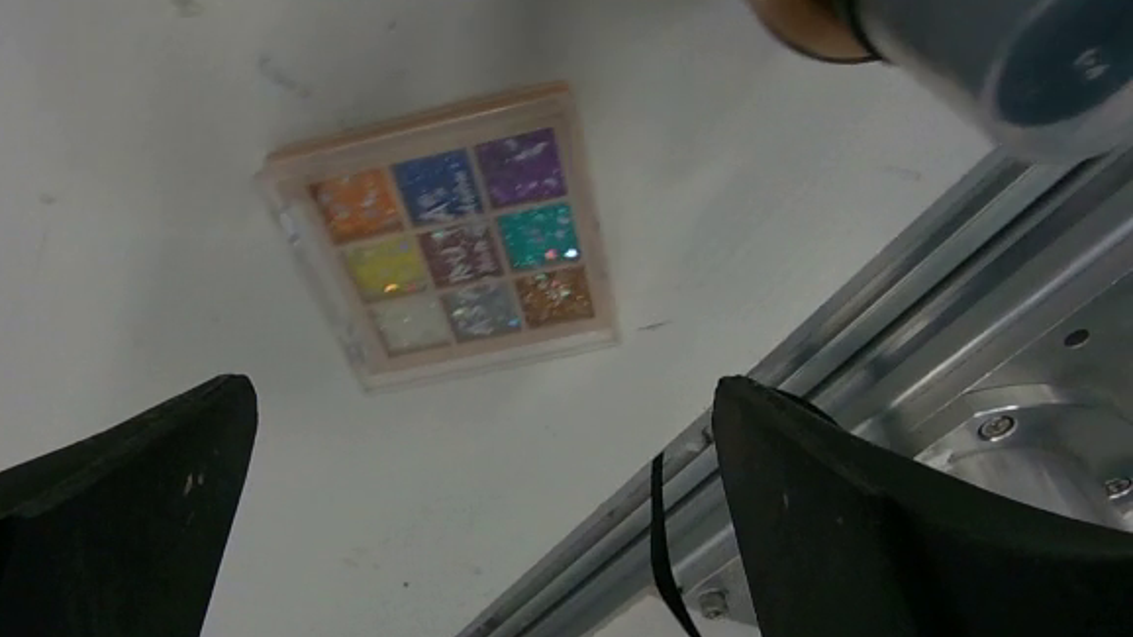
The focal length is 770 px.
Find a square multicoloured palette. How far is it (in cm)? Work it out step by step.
Position in the image: (442, 226)
Opposite edges: (308, 271), (594, 212)
Apparent size = sqrt((594 - 308)^2 + (271 - 212)^2) = 292 px
True size ≈ 7.3 cm
Distance = focal length * true size / apparent size = 770 * 7.3 / 292 = 19.2 cm
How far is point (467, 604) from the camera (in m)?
0.305
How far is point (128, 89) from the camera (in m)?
0.160
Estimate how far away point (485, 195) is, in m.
0.180
